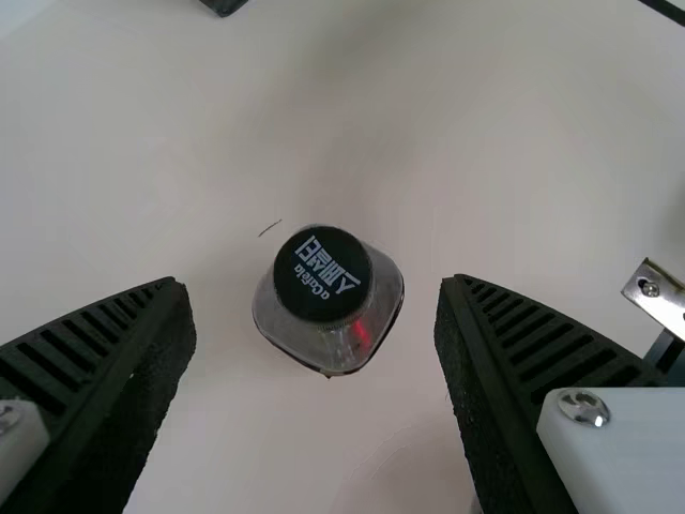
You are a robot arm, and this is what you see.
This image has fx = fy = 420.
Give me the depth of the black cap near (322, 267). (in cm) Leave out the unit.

15.2

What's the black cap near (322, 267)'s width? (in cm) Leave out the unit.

3.5

